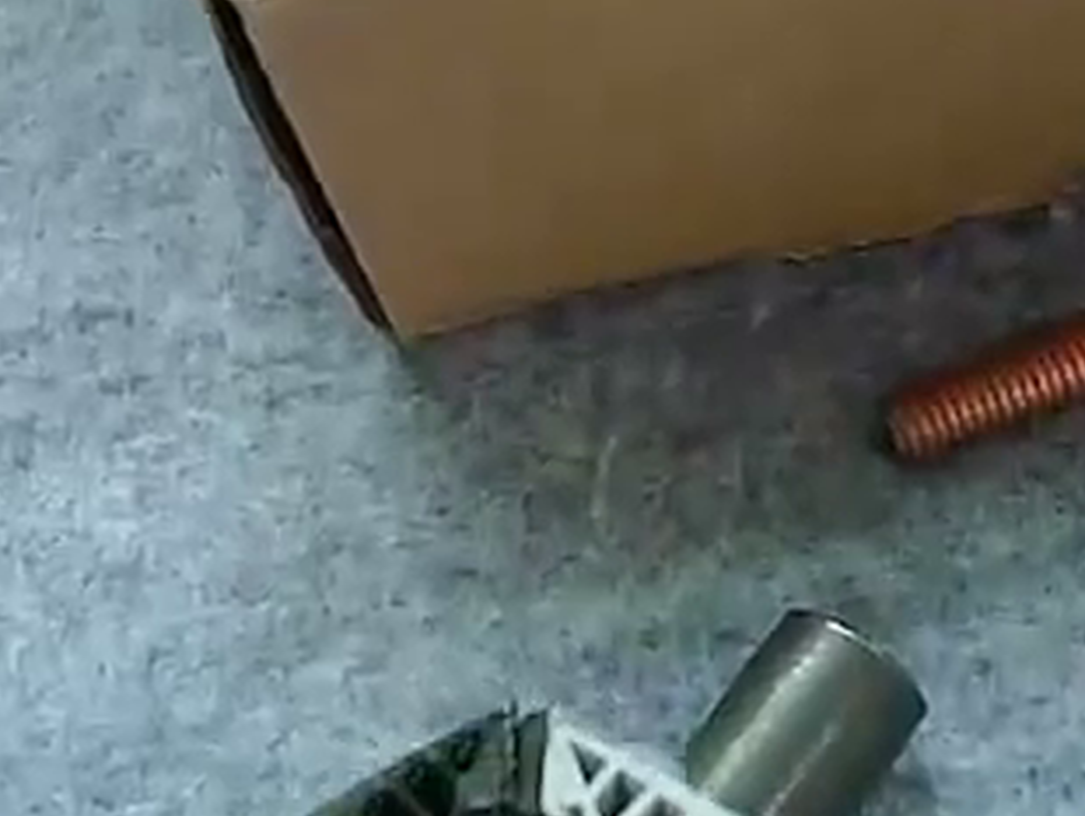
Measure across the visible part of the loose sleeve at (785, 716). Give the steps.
Actual span ~ 1.7 cm
Endpoints: (735, 678), (875, 783)
Apparent span = sqrt((875 - 735)**2 + (783 - 678)**2) = 175 px
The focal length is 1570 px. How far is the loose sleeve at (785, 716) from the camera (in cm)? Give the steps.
Distance = focal length * actual span / apparent span = 1570 * 1.7 / 175 = 15.3 cm
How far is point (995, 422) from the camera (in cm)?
17.4
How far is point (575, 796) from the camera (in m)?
0.117
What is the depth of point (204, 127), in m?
0.216
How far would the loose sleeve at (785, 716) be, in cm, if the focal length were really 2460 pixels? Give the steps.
Distance = focal length * actual span / apparent span = 2460 * 1.7 / 175 = 23.9 cm
